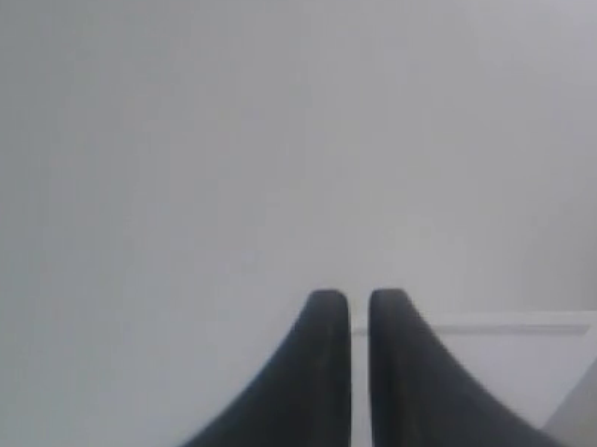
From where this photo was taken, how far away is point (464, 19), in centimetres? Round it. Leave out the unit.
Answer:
76
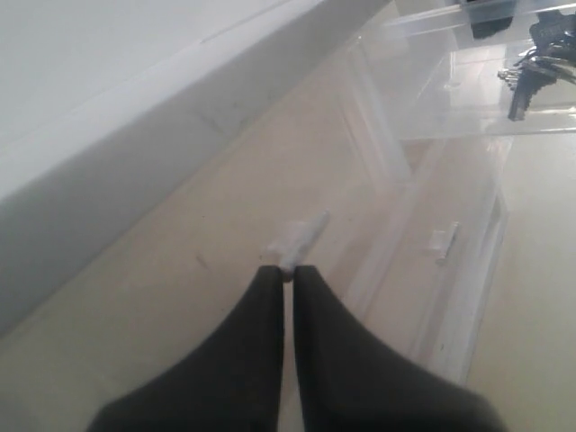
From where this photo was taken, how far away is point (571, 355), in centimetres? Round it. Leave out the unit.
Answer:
27
